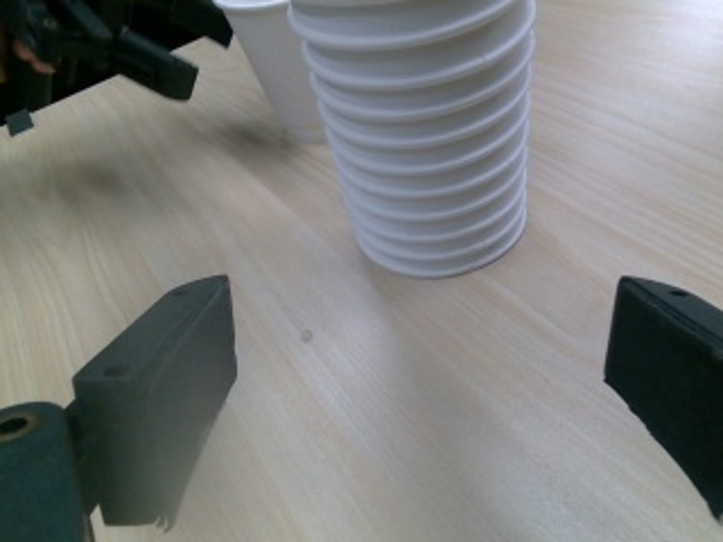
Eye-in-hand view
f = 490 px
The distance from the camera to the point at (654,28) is 0.340 meters.
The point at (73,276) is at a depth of 0.282 meters.
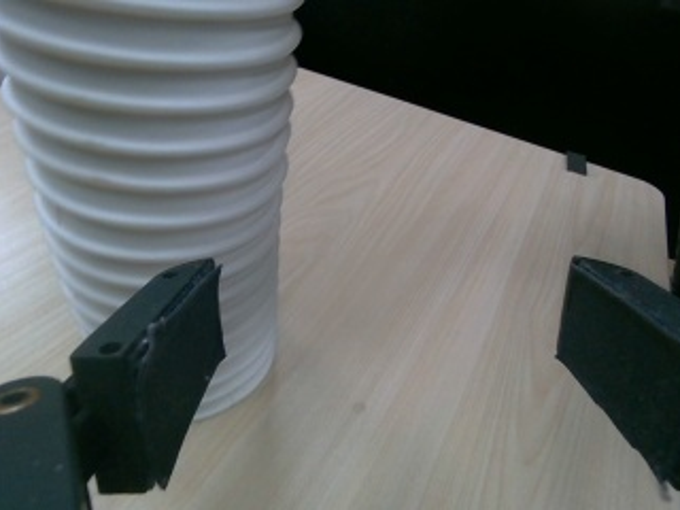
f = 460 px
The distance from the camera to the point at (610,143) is 0.706 meters.
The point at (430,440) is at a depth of 0.217 meters.
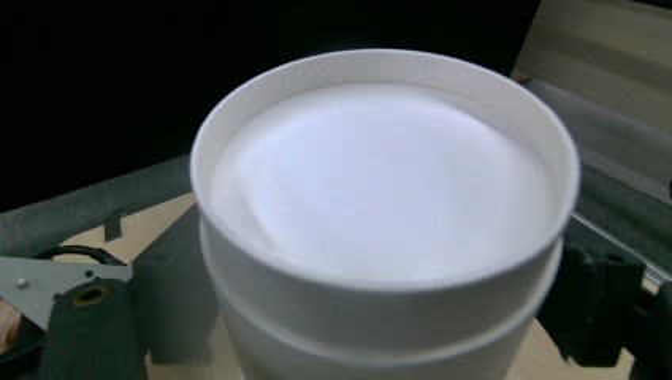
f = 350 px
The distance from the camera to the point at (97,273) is 0.245 meters.
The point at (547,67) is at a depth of 1.533 meters.
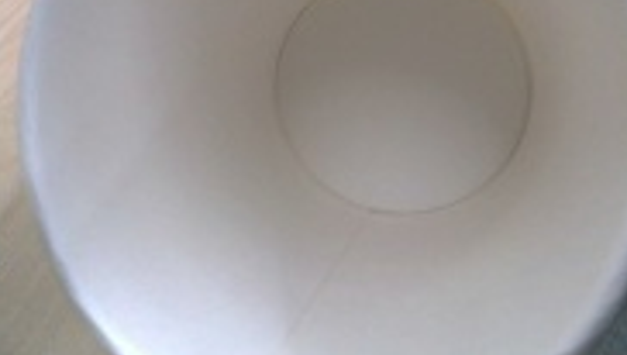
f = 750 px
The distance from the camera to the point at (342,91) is 0.159 meters.
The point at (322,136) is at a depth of 0.162 meters.
